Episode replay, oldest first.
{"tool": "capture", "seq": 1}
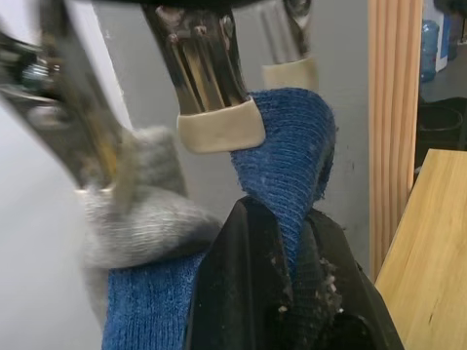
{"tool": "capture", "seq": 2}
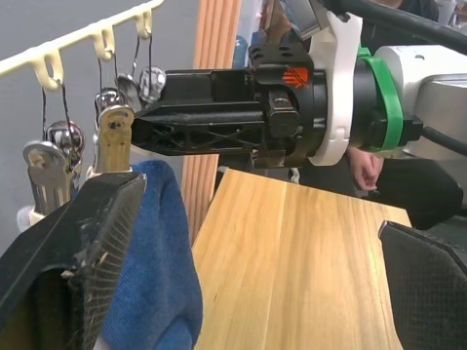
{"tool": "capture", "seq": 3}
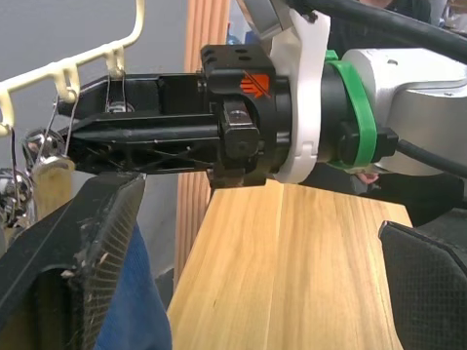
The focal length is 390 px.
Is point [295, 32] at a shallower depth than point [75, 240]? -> No.
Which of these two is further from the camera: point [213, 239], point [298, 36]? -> Point [213, 239].
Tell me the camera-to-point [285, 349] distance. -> Approx. 35.3 cm.
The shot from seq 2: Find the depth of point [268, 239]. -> Approx. 47.5 cm.
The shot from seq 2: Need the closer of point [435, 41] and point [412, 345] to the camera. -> Point [412, 345].
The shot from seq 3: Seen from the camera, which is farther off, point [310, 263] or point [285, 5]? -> Point [310, 263].
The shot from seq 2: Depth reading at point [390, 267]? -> Approx. 10.0 cm.
